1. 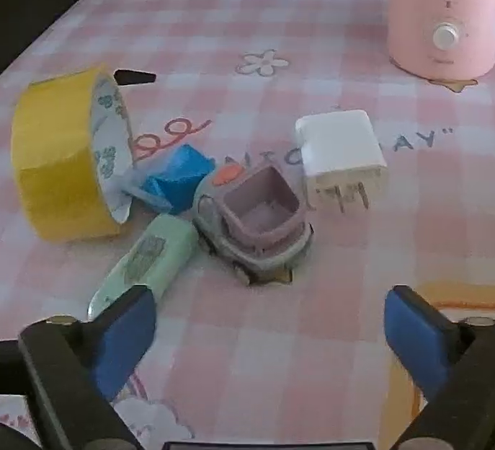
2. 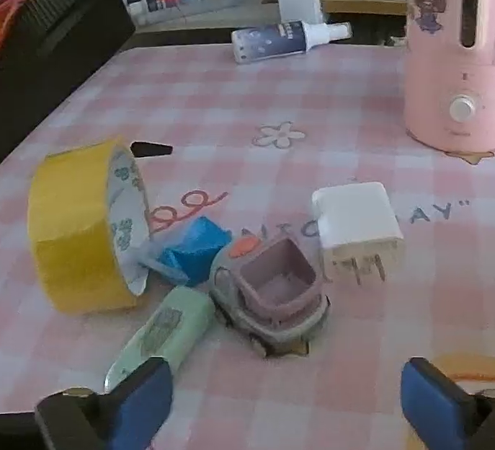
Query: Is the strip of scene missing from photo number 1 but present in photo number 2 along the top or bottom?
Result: Top
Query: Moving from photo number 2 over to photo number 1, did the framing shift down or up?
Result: Down
